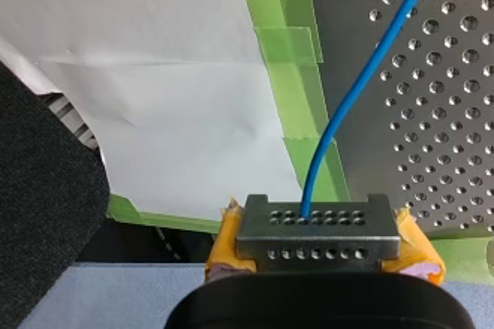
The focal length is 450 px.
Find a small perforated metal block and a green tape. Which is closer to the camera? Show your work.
Small perforated metal block: at (339, 241), depth ≈ 11.4 cm
Green tape: at (461, 251), depth ≈ 36.4 cm
Comparison: 11.4 < 36.4
Closer: small perforated metal block
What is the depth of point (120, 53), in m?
0.374
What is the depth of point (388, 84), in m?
0.288
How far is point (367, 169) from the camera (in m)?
0.348
